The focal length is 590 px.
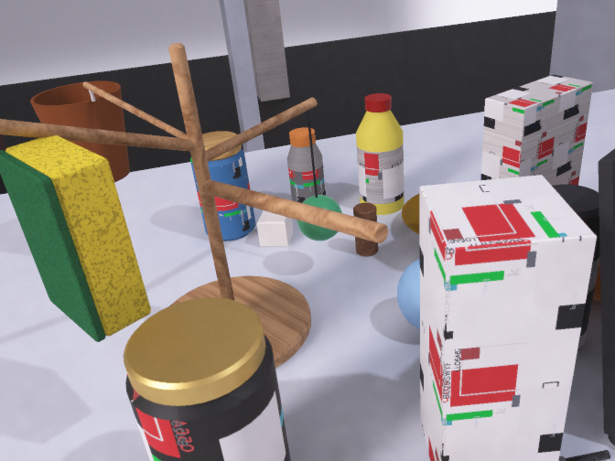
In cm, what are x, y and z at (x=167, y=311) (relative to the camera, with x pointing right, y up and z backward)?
(-7.9, -4.6, -33.8)

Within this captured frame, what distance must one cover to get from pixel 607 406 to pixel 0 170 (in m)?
0.412

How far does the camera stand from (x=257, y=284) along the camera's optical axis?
1.904 ft

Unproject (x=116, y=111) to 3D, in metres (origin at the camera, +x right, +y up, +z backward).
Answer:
(-0.185, 0.116, -0.581)

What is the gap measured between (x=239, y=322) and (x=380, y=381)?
0.186 metres

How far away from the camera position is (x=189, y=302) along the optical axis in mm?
344

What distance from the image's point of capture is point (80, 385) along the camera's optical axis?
1.644 ft

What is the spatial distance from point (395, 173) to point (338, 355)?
26.6 centimetres

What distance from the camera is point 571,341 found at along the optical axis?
30.2cm

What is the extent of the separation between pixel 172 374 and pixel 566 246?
0.201 metres

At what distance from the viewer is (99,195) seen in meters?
0.336

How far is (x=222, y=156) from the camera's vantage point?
0.635 m

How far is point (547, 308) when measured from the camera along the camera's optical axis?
291 millimetres

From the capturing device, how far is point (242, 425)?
12.01 inches

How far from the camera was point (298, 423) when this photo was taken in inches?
17.28

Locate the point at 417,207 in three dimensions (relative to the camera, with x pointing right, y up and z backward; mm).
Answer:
(130, 27, -681)
